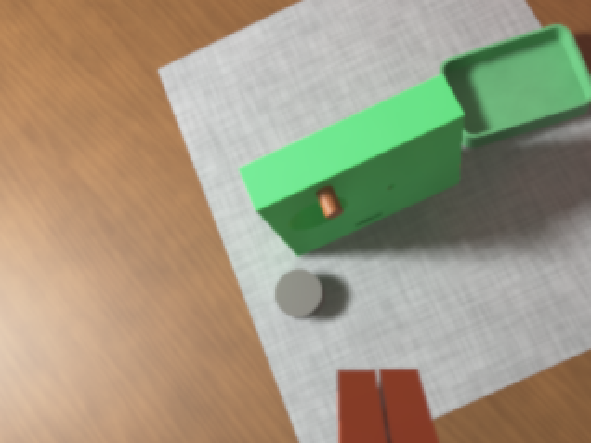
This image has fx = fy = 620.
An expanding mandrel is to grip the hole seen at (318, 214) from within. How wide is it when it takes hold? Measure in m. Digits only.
0.05
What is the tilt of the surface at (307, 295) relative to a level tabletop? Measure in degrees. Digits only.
1
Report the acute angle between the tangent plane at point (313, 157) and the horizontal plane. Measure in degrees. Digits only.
0
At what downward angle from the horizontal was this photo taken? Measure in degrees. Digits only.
68
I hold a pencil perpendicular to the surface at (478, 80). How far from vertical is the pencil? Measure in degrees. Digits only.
0
